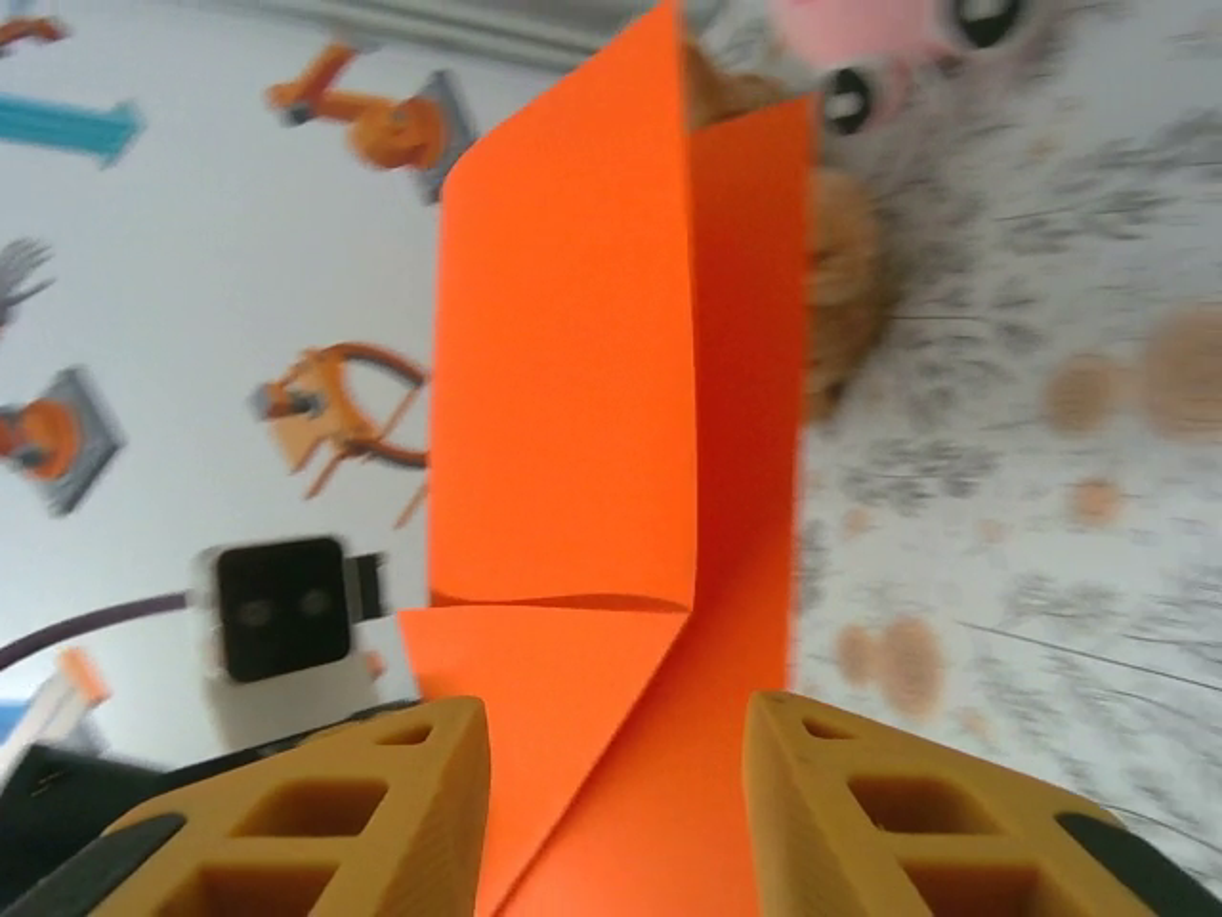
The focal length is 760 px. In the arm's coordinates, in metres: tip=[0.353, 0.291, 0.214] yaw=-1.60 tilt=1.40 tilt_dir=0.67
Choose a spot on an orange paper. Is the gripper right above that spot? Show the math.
Orange paper: at (621, 323)
Spot straight below the gripper: right of the image
Gap right in the image: about -0.015 m
Gap up in the image: about 0.070 m
Image right, in the arm's axes = (cos(yaw), sin(yaw)) = (cos(-1.60), sin(-1.60)) = (-0.029, -1.000)
Image up, in the arm's axes = (-sin(yaw), cos(yaw)) = (1.000, -0.029)
Move = gap right * image right + gap up * image up = -0.015 * (-0.029, -1.000) + 0.070 * (1.000, -0.029) = (0.070, 0.013) m
Goal = tip + move = (0.353, 0.291) + (0.070, 0.013) = (0.423, 0.304) m
Length of the move = sqrt(0.070^2 + 0.013^2) = 0.071 m
Lined up (within 0.02 m)? 0.071 >= 0.02, so no
